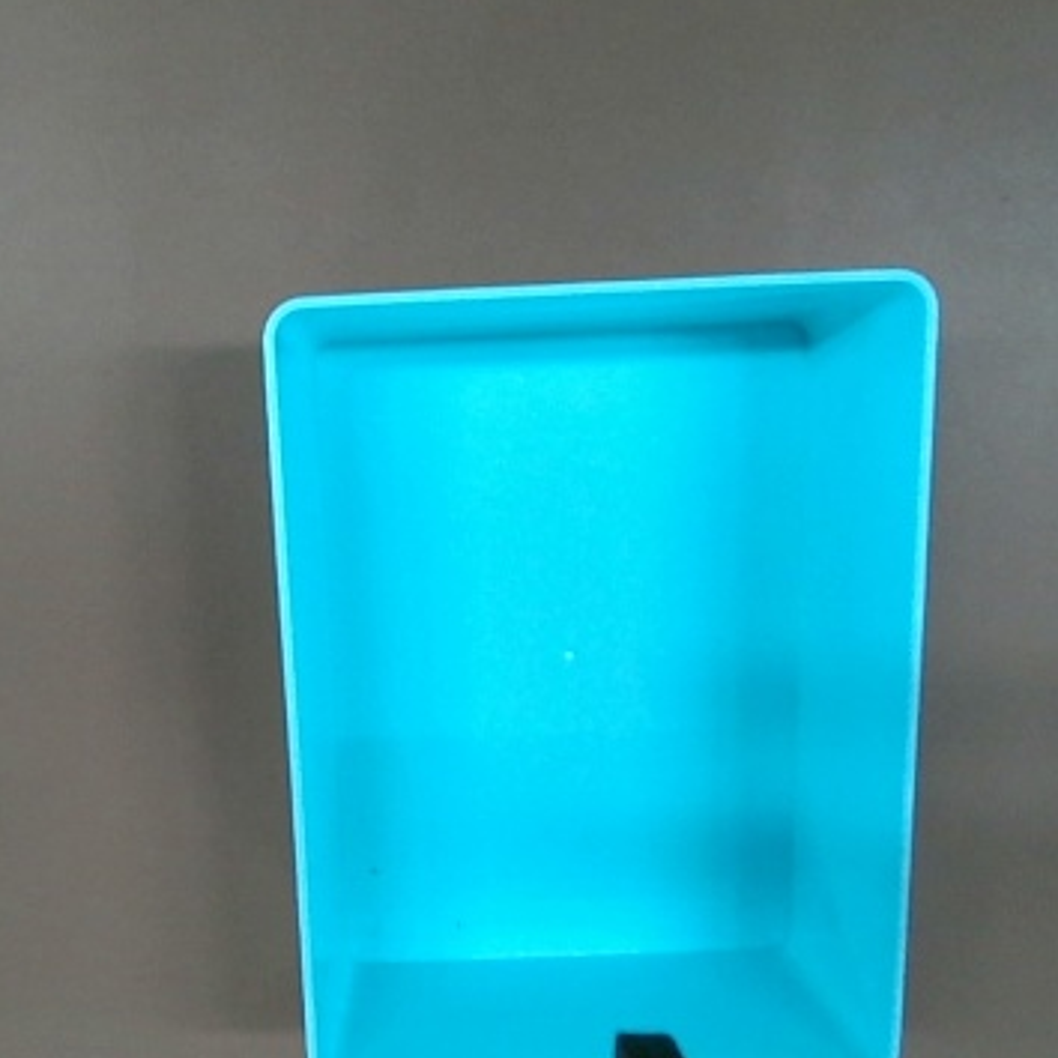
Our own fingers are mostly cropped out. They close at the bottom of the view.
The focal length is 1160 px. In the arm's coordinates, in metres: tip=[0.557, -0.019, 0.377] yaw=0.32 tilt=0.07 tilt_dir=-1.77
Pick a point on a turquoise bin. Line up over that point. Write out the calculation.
Turquoise bin: at (602, 524)
Where the gripper would land: (355, 617)
Offset right in the picture ≈ 0.114 m
Offset up in the picture ≈ 0.041 m
Picture right, in the arm's axes = (cos(yaw), sin(yaw)) = (cos(0.32), sin(0.32)) = (0.949, 0.315)
Picture up, in the arm's axes = (-sin(yaw), cos(yaw)) = (-0.315, 0.949)
Move = offset right · picture right + offset up · picture up = 0.114 · (0.949, 0.315) + 0.041 · (-0.315, 0.949) = (0.095, 0.075) m
Target = tip + move = (0.557, -0.019) + (0.095, 0.075) = (0.652, 0.056) m
Distance to move = √(0.095² + 0.075²) = 0.121 m
Lined up already (within 0.02 m)? 0.121 ≥ 0.02, so no
